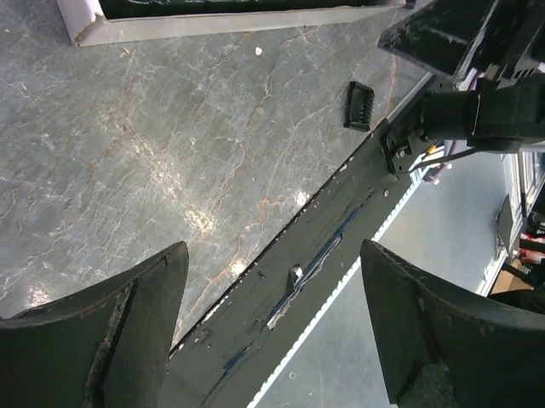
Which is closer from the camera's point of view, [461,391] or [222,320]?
[461,391]

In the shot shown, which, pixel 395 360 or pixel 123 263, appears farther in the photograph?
pixel 123 263

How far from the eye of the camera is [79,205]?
21.5cm

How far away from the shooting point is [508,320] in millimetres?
61

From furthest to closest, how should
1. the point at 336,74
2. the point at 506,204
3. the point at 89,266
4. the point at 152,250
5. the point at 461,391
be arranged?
the point at 506,204 → the point at 336,74 → the point at 152,250 → the point at 89,266 → the point at 461,391

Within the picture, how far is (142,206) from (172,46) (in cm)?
11.7

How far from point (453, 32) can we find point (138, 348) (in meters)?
0.261

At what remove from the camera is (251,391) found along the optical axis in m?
0.336

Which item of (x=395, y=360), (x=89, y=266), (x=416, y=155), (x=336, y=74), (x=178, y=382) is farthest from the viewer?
(x=416, y=155)

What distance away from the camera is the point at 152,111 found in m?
0.235

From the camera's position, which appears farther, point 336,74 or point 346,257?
point 346,257

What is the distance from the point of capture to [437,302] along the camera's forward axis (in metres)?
0.080

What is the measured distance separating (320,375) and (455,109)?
36.6 centimetres

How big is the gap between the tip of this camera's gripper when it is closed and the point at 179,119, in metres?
0.147

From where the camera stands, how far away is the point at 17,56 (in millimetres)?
184

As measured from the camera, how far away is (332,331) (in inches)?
16.16

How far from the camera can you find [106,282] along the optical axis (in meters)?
0.095

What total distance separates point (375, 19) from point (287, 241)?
0.884 feet

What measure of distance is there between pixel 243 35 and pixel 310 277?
0.810ft

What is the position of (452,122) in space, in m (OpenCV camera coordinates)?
(0.217, -0.102, 0.410)

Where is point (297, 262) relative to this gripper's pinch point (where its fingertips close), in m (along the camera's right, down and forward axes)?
(0.023, 0.042, 0.204)

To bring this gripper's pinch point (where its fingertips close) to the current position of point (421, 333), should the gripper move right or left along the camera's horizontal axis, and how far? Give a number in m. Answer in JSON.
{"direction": "right", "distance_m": 0.039}

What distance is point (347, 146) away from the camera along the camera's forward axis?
1.237 feet

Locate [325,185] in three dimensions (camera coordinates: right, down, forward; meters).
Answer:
(0.053, -0.021, 0.364)

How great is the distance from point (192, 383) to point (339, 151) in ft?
0.889

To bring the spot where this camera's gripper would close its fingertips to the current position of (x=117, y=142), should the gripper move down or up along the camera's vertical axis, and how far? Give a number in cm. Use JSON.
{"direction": "up", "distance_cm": 6.1}

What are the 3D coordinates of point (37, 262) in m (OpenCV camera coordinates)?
(-0.149, 0.035, 0.205)
